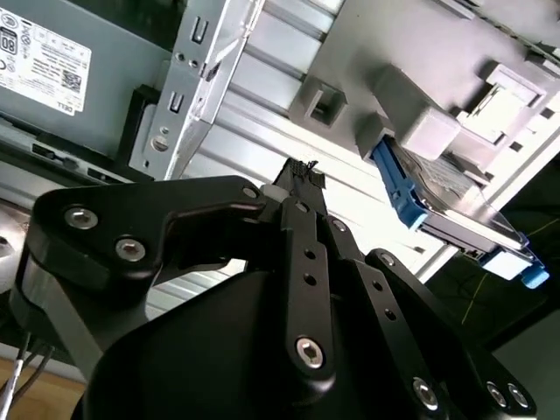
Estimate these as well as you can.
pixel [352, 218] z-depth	417 mm.
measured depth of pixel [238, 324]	72 mm.
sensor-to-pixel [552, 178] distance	1177 mm.
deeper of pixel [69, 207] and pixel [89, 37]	Pixel [89, 37].
